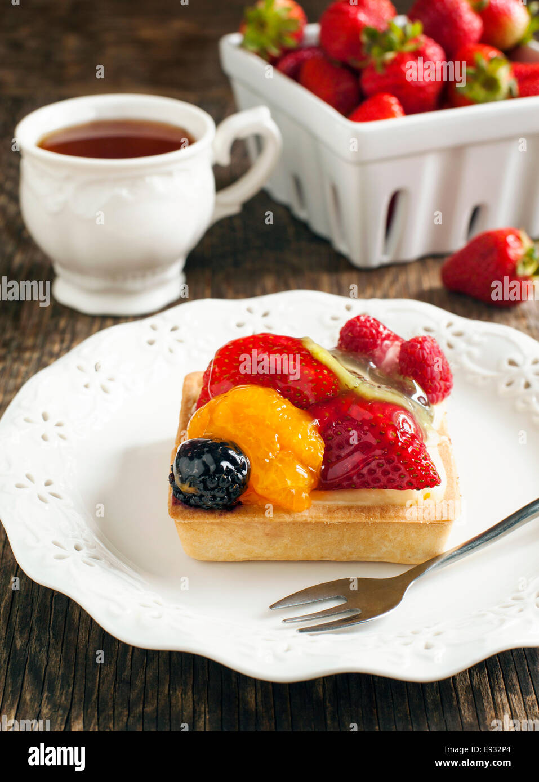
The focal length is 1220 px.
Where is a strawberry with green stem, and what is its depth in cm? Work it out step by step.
Pixel: (404, 66)
Endpoints: (372, 27), (435, 108)
Apparent size = sqrt((435 - 372)^2 + (108 - 27)^2) = 103 px
Physical size ≈ 4.0 cm
Depth = focal length * physical size / apparent size = 1220 * 4.0 / 103 = 47.4 cm
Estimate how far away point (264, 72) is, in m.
0.52
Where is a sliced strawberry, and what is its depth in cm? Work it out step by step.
Pixel: (268, 370)
Endpoints: (209, 364), (336, 378)
Apparent size = sqrt((336 - 209)^2 + (378 - 364)^2) = 128 px
Physical size ≈ 3.7 cm
Depth = focal length * physical size / apparent size = 1220 * 3.7 / 128 = 35.3 cm
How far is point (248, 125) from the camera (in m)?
0.48
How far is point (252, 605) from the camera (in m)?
0.34
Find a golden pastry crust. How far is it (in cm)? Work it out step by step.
Pixel: (314, 522)
Endpoints: (168, 511), (448, 529)
Apparent size = sqrt((448 - 168)^2 + (529 - 511)^2) = 281 px
Physical size ≈ 7.9 cm
Depth = focal length * physical size / apparent size = 1220 * 7.9 / 281 = 34.3 cm
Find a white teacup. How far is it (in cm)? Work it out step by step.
Pixel: (132, 200)
Endpoints: (43, 248), (274, 122)
Apparent size = sqrt((274 - 43)^2 + (248 - 122)^2) = 263 px
Physical size ≈ 10.0 cm
Depth = focal length * physical size / apparent size = 1220 * 10.0 / 263 = 46.4 cm
